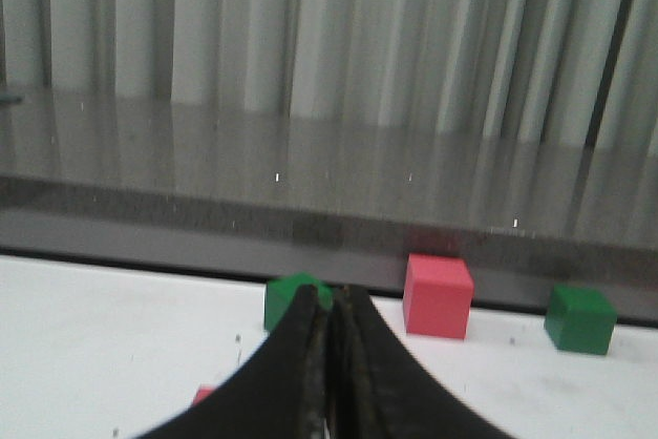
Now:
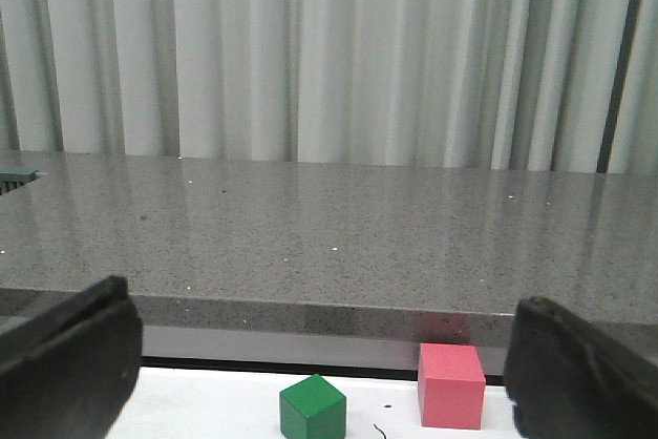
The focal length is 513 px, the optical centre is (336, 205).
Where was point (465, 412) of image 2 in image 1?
[451, 318]
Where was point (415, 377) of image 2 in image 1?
[401, 294]
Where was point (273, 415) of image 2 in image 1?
[256, 315]
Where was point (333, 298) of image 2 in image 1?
[324, 208]
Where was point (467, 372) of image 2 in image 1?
[455, 278]
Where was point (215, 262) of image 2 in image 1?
[204, 174]
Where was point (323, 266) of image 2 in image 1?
[314, 186]
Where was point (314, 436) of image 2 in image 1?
hidden
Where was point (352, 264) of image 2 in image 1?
[343, 187]
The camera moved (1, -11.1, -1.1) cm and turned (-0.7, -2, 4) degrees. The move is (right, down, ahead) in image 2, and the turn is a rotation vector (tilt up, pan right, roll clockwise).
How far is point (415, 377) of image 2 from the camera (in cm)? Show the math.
Match in image 1: (401, 294)
Lens distortion: small
Without the rotation = (401, 294) rotated by (0.7, 2, -4) degrees = (425, 283)
Disparity in y = 283 − 377 = -94 px
Pixels from centre = 283 − 205 = 78 px
Depth = (focal length × move down − pixels from centre × move ahead) / disparity = (513 × (-11.1) − 78 × (-1.1)) / (-94) = (-5694.3 − (-85.8)) / (-94) = -5608.5 / (-94) = 59.7 cm
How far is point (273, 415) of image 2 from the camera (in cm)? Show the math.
Match in image 1: (256, 315)
Lens distortion: small
Without the rotation = (256, 315) rotated by (0.7, 2, -4) degrees = (282, 313)
Disparity in y = 313 − 415 = -102 px
Pixels from centre = 313 − 205 = 108 px
Depth = (focal length × move down − pixels from centre × move ahead) / disparity = (513 × (-11.1) − 108 × (-1.1)) / (-102) = (-5694.3 − (-118.8)) / (-102) = -5575.5 / (-102) = 54.7 cm
